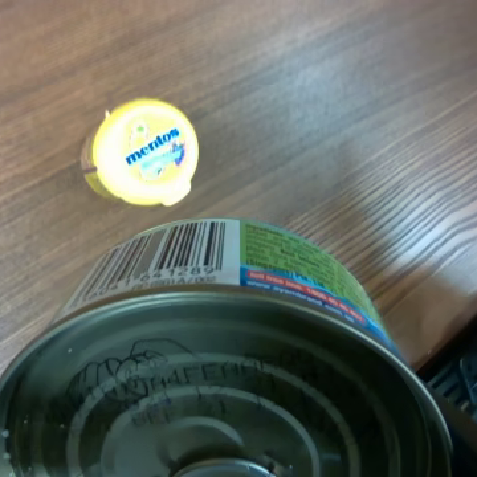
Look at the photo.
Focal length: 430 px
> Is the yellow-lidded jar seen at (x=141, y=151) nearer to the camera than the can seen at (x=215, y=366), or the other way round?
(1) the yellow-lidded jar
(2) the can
2
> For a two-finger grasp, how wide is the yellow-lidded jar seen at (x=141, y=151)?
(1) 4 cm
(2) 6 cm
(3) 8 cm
2
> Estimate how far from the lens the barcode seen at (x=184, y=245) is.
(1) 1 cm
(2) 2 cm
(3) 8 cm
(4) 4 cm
3
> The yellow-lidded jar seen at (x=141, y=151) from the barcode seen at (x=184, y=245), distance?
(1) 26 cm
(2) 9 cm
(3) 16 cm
3
